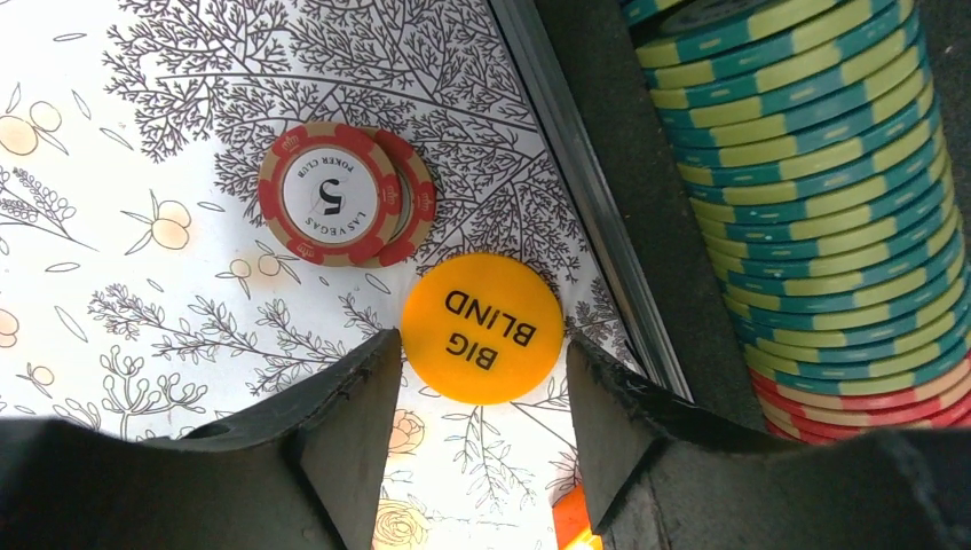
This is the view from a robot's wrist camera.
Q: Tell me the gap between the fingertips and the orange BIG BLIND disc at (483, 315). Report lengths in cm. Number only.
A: 1.1
